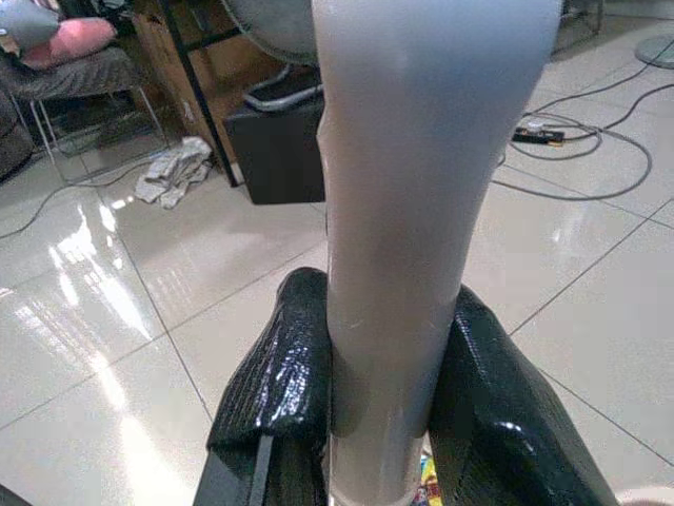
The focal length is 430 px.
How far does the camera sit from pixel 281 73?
49.02 inches

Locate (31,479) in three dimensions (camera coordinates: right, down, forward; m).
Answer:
(-0.565, 0.409, 0.775)

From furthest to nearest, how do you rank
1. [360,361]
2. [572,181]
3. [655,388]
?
1. [572,181]
2. [655,388]
3. [360,361]

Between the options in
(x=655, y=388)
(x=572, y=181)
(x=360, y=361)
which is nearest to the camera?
(x=360, y=361)

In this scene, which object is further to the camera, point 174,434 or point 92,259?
point 92,259

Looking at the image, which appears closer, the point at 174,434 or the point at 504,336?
the point at 504,336

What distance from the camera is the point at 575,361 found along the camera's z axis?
77.8 cm

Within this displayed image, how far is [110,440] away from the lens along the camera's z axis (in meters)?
0.81

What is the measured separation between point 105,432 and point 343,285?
94.7 centimetres

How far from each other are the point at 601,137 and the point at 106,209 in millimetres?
1617

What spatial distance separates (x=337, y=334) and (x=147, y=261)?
1.25 meters

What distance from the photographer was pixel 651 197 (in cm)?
106.6

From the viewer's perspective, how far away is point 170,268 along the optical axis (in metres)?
1.16

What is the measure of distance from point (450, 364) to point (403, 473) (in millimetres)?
34

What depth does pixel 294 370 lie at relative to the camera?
0.198 ft

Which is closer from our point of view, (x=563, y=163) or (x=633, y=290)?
(x=633, y=290)

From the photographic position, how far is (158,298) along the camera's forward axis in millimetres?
1073

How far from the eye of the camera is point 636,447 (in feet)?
2.17

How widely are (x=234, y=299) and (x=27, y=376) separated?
0.48 m

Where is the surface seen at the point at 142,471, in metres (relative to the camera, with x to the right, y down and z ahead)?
(-0.352, 0.384, 0.750)

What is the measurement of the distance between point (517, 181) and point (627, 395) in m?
0.65

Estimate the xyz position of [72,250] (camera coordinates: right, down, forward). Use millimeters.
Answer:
(-829, -10, 1306)

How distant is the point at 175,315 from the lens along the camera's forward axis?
1017 millimetres
